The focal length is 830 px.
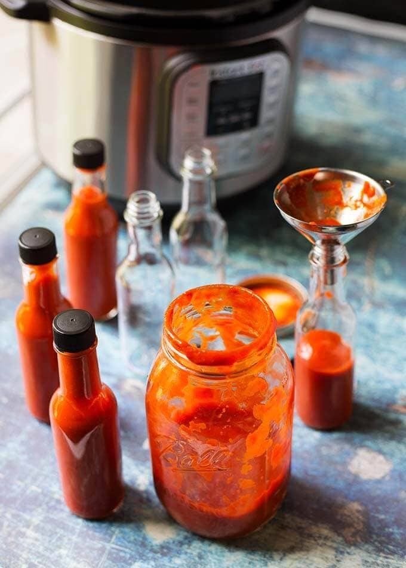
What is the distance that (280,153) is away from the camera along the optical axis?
1.26m

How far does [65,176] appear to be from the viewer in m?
1.22

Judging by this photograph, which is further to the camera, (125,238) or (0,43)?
(0,43)

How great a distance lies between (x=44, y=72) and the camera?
1151mm

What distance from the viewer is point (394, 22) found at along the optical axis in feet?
5.44

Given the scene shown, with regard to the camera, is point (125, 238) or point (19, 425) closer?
point (19, 425)

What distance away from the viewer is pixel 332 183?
34.1 inches

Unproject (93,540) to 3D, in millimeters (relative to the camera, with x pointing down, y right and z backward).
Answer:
(257, -110, -830)

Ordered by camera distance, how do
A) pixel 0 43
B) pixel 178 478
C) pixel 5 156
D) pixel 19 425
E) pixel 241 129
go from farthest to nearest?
pixel 0 43 > pixel 5 156 > pixel 241 129 > pixel 19 425 > pixel 178 478

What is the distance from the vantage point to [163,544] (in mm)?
827

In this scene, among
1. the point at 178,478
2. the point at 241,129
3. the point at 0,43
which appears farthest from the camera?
the point at 0,43

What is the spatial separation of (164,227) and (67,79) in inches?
10.3

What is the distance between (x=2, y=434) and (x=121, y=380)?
6.1 inches

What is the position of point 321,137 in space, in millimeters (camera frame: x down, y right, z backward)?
(-254, 206, -1439)

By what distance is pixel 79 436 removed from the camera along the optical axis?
0.79m

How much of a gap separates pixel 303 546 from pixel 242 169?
0.57 metres

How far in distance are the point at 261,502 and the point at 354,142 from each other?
0.79m

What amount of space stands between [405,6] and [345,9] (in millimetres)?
122

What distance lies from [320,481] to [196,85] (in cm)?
53

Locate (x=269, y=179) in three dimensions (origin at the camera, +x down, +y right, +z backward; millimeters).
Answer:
(-169, 108, -1345)

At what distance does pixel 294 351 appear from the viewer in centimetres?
104

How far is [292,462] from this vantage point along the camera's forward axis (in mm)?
913

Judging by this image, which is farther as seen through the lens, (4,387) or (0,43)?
(0,43)
